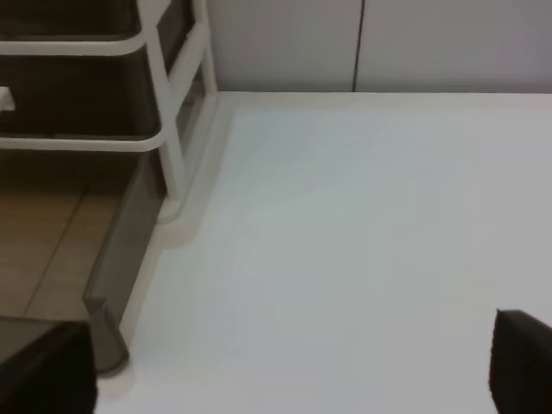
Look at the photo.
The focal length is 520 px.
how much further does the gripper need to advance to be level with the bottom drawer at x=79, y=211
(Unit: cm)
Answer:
Estimated 37 centimetres.
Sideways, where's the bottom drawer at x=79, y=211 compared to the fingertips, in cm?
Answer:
For the bottom drawer at x=79, y=211: 18 centimetres to the left.
